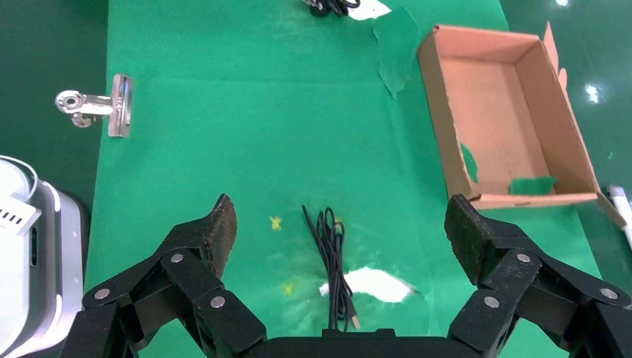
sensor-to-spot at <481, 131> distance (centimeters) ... 45
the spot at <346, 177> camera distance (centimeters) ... 38
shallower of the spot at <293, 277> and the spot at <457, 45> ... spot at <293, 277>
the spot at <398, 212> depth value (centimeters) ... 38
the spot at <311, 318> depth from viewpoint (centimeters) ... 33
